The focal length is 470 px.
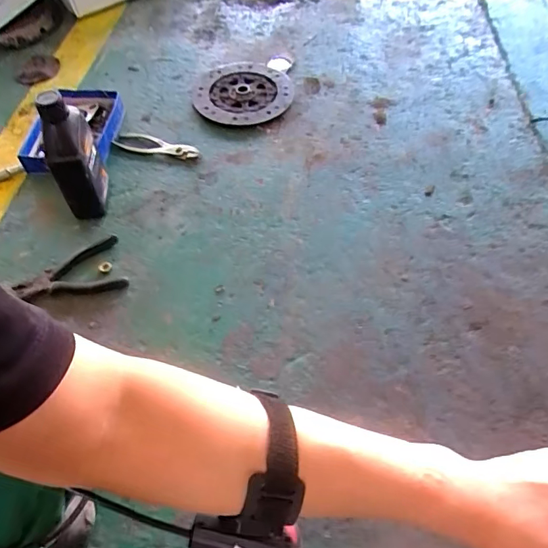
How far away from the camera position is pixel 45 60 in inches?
43.05

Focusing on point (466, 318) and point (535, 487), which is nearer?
point (535, 487)

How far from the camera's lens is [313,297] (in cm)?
76.8

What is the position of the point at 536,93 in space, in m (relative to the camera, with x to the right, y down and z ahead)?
(0.591, -0.407, 1.063)

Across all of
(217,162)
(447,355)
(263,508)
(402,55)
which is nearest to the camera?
(263,508)

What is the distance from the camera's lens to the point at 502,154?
0.967 meters

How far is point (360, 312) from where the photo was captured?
75.2cm

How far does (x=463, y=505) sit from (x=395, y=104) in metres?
0.956

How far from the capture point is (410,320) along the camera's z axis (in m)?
0.743

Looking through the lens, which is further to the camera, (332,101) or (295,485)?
(332,101)

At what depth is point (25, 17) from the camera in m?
1.181

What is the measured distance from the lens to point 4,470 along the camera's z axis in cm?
26.5

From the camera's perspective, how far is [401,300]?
767mm

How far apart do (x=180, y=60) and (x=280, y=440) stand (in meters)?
1.052

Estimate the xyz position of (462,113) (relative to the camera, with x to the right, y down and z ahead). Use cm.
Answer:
(41.7, -35.6, 104.2)

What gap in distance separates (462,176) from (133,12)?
93.7 centimetres

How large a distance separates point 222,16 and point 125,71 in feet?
1.093

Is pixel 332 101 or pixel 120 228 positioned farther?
pixel 332 101

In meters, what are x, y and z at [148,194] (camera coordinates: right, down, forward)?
(-0.240, -0.151, 0.879)

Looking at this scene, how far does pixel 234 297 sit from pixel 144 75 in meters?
0.637

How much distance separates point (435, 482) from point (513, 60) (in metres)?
1.190

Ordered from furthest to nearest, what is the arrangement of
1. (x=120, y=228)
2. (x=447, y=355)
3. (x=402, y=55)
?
1. (x=402, y=55)
2. (x=120, y=228)
3. (x=447, y=355)

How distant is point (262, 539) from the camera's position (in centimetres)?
31.1
